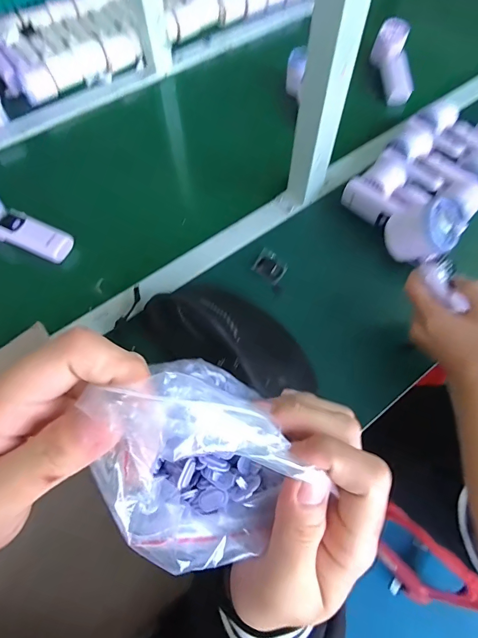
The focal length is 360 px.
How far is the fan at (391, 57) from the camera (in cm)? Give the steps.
Edge pixels: (388, 18), (393, 107)
True size ≈ 17.3 cm
Apparent size = √((393 - 388)² + (107 - 18)²) = 89 px
Depth = focal length · true size / apparent size = 360 · 17.3 / 89 = 70.0 cm
